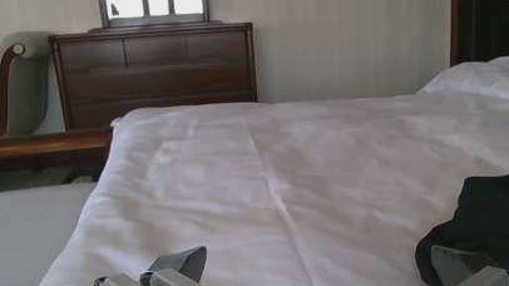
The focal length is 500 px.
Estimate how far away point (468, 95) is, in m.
1.508
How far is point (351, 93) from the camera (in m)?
3.673
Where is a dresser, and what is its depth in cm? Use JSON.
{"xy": [113, 73], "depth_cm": 284.8}
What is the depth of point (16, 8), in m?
3.101
